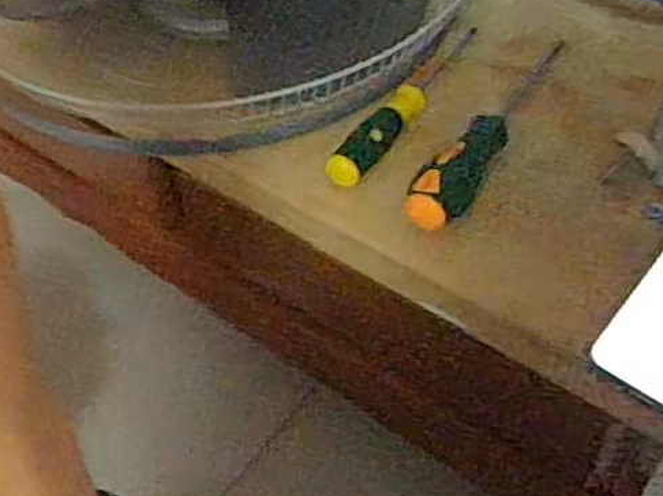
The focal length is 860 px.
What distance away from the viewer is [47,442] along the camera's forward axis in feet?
0.798

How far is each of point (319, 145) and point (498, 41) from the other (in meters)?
0.180

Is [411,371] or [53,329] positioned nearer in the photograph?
[411,371]

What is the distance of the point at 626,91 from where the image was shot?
61.1 centimetres

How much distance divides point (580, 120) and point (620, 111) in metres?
0.026

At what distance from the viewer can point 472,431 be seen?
0.790m

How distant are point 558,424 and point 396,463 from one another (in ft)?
0.777

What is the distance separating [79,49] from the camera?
26.84 inches

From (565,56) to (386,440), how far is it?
426 mm

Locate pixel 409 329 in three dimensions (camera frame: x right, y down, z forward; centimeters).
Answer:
(7.2, 7.5, 83.1)

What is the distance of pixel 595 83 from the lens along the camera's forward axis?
24.57 inches

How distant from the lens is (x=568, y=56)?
653 millimetres

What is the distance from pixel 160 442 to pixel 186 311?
163mm

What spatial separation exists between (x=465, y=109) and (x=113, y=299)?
59.8 cm

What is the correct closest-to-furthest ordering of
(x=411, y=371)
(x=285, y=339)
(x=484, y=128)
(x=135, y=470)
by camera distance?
1. (x=484, y=128)
2. (x=411, y=371)
3. (x=285, y=339)
4. (x=135, y=470)

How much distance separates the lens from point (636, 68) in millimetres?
630

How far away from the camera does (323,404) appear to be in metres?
0.927

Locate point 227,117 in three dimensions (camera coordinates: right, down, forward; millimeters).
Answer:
(-71, -89, 579)

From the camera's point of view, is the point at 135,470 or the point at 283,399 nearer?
the point at 283,399

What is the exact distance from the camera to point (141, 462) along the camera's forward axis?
1.048 meters

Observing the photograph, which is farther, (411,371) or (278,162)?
(411,371)

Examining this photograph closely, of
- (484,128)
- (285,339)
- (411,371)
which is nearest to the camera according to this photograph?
(484,128)

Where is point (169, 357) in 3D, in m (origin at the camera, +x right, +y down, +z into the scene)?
(-0.196, 0.132, 1.036)
